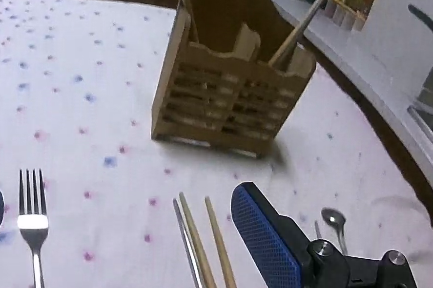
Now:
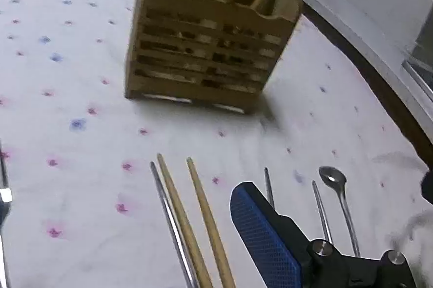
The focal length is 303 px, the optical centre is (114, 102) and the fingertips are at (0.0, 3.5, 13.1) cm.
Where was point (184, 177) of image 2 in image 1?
[202, 214]
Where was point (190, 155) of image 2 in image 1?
[208, 194]
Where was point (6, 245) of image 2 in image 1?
[43, 266]
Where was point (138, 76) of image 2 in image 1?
[166, 121]
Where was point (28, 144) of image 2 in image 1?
[65, 177]
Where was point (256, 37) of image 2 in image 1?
[271, 90]
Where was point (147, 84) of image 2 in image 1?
[173, 128]
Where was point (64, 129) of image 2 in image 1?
[97, 165]
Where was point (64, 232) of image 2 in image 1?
[96, 257]
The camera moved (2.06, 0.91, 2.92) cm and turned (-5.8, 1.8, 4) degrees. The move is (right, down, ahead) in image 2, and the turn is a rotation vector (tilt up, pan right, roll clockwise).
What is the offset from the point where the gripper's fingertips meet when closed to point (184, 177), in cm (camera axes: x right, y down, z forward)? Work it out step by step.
Match in image 1: (202, 214)
Lens distortion: too large to triangulate
Depth by eye: about 23.3 cm
Right of the camera: about 5.6 cm
Down from the camera: about 6.1 cm
From the fingertips = (right, down, depth) - fingertips = (5.6, 6.1, 23.3) - (0.0, 3.5, 13.1) = (5.6, 2.6, 10.2) cm
Is that point where the fingertips would close? no
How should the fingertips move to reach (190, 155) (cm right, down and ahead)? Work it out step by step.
Match in image 1: (208, 194)
Lens distortion: too large to triangulate
Depth by eye: about 25.2 cm
Right of the camera: about 6.6 cm
Down from the camera: about 4.6 cm
From the fingertips = (right, down, depth) - fingertips = (6.6, 4.6, 25.2) - (0.0, 3.5, 13.1) = (6.6, 1.1, 12.1) cm
Is that point where the fingertips would close? no
